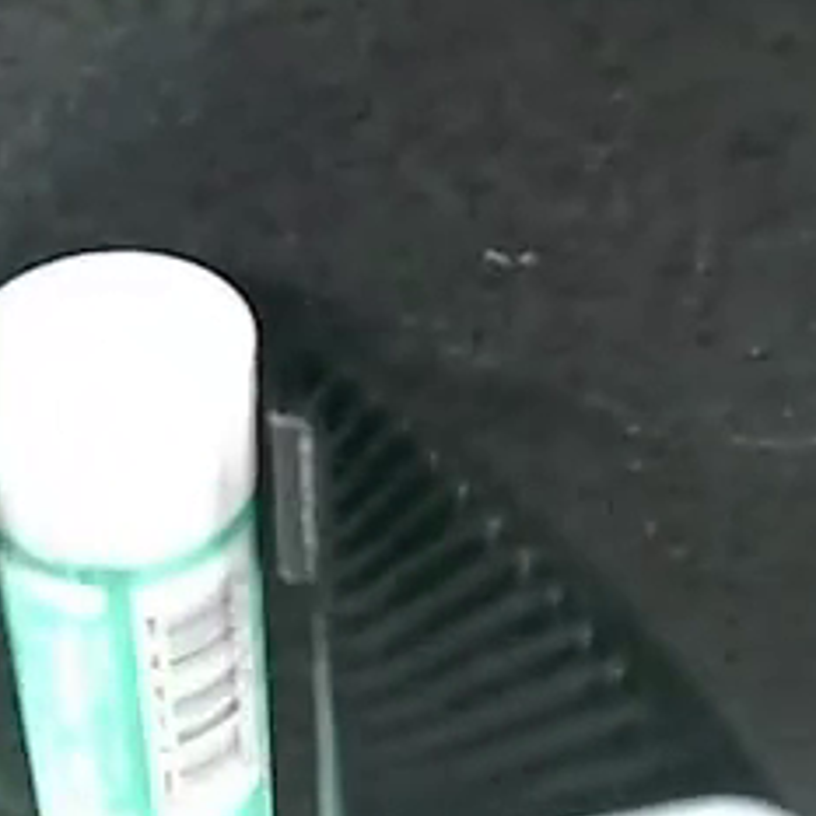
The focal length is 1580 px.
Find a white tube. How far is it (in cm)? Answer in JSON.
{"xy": [106, 365], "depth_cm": 11.8}
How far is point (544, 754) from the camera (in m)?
0.090
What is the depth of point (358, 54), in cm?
11.3
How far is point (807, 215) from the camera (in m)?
0.118
